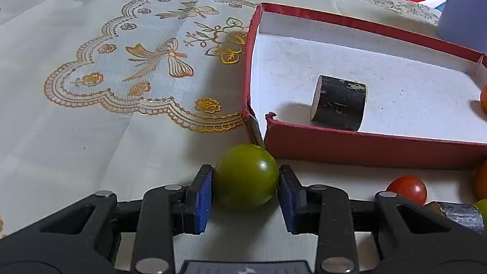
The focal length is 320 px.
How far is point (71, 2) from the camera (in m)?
0.36
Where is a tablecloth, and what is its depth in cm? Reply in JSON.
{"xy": [37, 53], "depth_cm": 25.2}
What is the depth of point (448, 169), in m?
0.20
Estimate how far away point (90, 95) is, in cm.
21.7
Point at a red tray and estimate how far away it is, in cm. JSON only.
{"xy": [409, 146], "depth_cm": 17.6}
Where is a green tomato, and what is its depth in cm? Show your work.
Location: (247, 177)
Edges: (244, 209), (248, 143)
Size in pixels = √((248 - 244)² + (209 - 143)²) = 66 px
Actual size ≈ 3.0 cm
Depth = focal length × actual size / size in pixels = 320 × 3.0 / 66 = 14.5 cm
